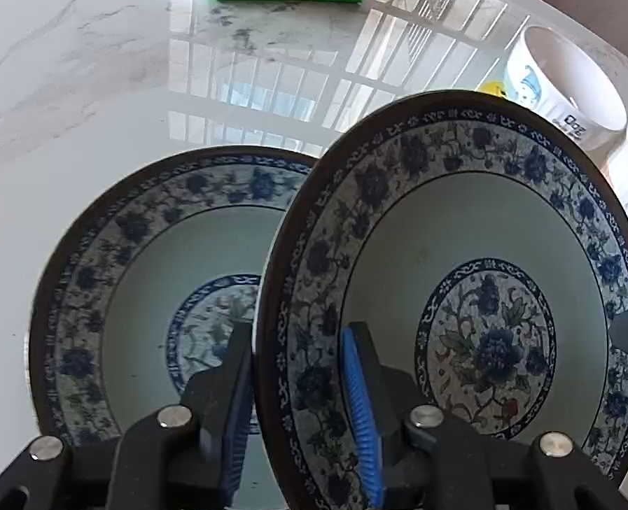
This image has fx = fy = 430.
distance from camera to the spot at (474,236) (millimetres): 160
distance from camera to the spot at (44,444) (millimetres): 65
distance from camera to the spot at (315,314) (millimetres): 128
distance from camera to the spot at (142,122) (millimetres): 227
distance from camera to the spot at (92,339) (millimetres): 162
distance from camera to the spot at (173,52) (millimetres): 256
